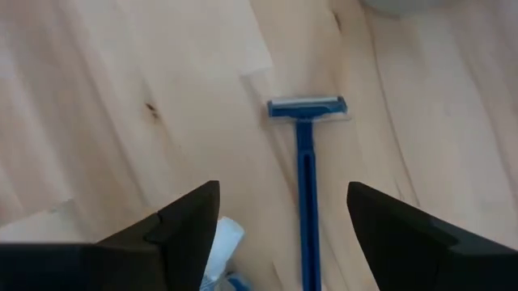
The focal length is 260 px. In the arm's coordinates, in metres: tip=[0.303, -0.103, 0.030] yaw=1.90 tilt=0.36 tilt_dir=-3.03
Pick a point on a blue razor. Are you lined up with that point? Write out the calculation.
Blue razor: pixel (306, 108)
Spot straight below the gripper: (271, 178)
Offset right in the picture ≈ 0.018 m
Offset up in the picture ≈ 0.039 m
Picture right, in the arm's axes = (cos(yaw), sin(yaw)) = (cos(1.90), sin(1.90)) = (-0.323, 0.946)
Picture up, in the arm's axes = (-sin(yaw), cos(yaw)) = (-0.946, -0.323)
Move = offset right · picture right + offset up · picture up = 0.018 · (-0.323, 0.946) + 0.039 · (-0.946, -0.323) = (-0.043, 0.004) m
New position = tip + move = (0.303, -0.103) + (-0.043, 0.004) = (0.260, -0.099) m
Distance to move = √((-0.043)² + 0.004²) = 0.043 m
Lined up (within 0.02 m)? 0.043 ≥ 0.02, so no
